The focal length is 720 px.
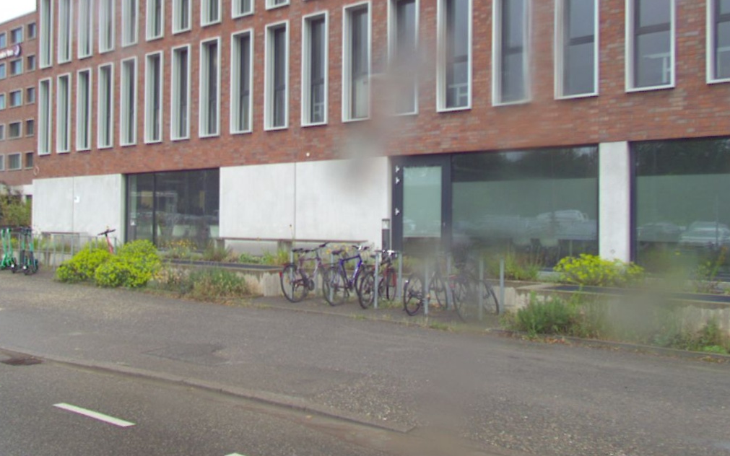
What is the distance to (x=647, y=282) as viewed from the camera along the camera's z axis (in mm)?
12442

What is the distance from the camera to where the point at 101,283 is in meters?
15.3

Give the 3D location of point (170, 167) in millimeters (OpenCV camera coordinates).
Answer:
(-6284, -1909, 22557)

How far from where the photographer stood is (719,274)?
11.9 m

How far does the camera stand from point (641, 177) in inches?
592

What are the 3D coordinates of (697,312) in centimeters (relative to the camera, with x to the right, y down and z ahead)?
(420, 105, 1019)

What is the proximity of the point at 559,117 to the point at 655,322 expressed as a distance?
20.8 feet

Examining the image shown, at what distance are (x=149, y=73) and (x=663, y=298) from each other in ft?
58.8

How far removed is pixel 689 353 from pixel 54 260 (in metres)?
18.4

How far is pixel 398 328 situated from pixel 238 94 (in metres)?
11.8

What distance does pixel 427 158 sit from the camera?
17.4 m

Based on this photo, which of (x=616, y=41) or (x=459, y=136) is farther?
(x=459, y=136)

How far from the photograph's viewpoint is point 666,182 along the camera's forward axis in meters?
14.9

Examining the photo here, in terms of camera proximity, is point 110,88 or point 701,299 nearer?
point 701,299

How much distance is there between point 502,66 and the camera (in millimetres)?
16702

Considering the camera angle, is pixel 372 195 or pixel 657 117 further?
pixel 372 195

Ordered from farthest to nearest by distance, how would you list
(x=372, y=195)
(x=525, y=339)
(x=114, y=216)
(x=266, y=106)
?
(x=114, y=216)
(x=266, y=106)
(x=372, y=195)
(x=525, y=339)

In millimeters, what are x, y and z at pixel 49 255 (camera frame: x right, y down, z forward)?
(-10010, 878, 21680)

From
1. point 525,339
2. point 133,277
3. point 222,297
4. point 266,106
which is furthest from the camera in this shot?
point 266,106

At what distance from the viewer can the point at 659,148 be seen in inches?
587

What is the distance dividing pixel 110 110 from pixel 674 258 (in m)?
18.7

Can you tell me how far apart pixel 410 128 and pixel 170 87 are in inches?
356

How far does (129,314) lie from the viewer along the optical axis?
41.1 feet
